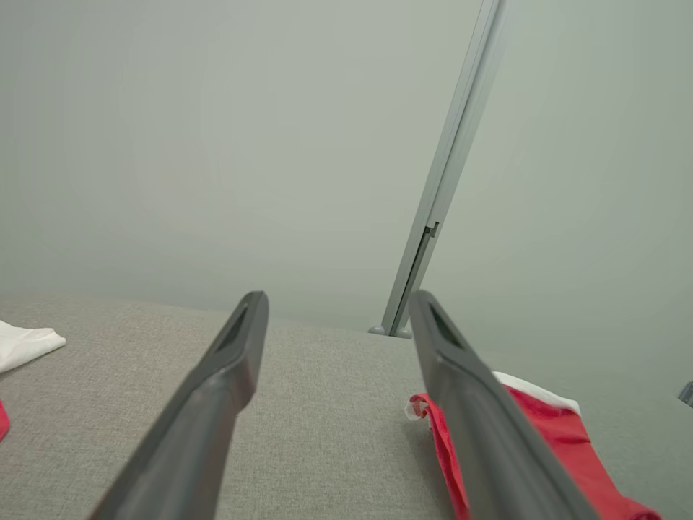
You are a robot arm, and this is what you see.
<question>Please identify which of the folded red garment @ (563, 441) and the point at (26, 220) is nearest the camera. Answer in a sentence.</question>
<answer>Comparing the folded red garment @ (563, 441) and the point at (26, 220), the smaller distance from the camera belongs to the folded red garment @ (563, 441).</answer>
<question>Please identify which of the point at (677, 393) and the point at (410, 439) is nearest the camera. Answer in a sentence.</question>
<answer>Comparing the point at (677, 393) and the point at (410, 439), the smaller distance from the camera belongs to the point at (410, 439).</answer>
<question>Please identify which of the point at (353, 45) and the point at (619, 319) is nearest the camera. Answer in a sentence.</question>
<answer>Comparing the point at (353, 45) and the point at (619, 319), the smaller distance from the camera belongs to the point at (353, 45).</answer>
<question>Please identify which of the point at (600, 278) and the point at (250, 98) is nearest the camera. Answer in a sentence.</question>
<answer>Comparing the point at (600, 278) and the point at (250, 98), the smaller distance from the camera belongs to the point at (250, 98).</answer>
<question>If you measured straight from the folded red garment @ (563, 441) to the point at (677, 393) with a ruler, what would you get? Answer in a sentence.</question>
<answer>A straight line from the folded red garment @ (563, 441) to the point at (677, 393) would be 1.178 meters long.</answer>
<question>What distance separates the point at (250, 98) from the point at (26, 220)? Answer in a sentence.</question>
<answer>The distance separating the point at (250, 98) and the point at (26, 220) is roughly 0.471 meters.</answer>
